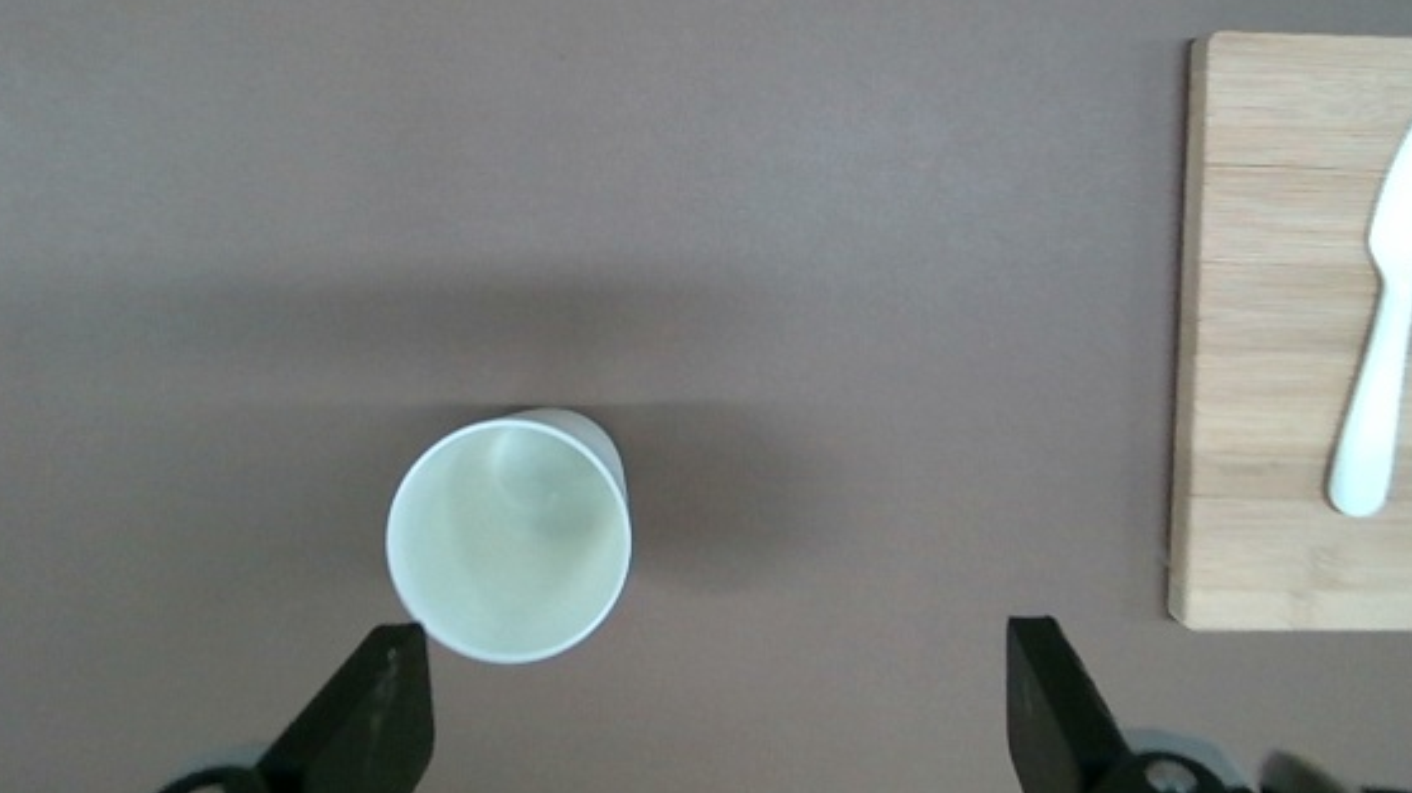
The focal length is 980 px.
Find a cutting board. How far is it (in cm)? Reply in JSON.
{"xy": [1296, 120], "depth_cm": 38.0}
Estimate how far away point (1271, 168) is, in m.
0.38
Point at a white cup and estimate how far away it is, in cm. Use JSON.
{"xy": [508, 520], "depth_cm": 37.5}
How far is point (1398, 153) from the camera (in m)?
0.38
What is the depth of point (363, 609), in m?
0.38
